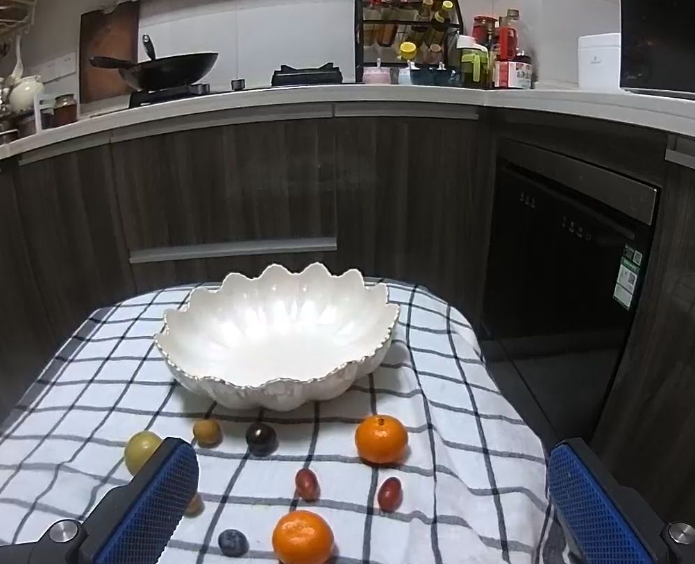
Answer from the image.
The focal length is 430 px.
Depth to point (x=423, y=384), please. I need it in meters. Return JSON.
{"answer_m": 0.447}
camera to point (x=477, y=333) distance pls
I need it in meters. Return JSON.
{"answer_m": 1.205}
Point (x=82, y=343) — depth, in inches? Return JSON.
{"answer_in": 21.5}
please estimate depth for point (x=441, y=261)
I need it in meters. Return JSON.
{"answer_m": 1.134}
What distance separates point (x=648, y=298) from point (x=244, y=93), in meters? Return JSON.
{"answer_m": 0.911}
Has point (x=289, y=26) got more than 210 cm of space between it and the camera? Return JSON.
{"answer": false}
